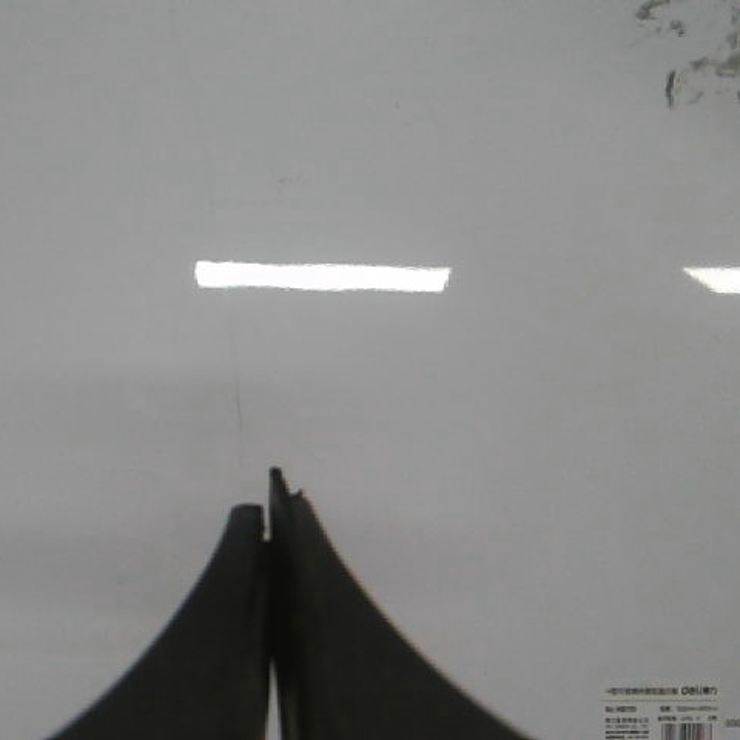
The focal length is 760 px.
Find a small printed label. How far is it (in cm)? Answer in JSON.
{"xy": [682, 714], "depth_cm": 29.0}
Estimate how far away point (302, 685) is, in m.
0.07
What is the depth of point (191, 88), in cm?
31.3
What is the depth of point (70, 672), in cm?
29.7
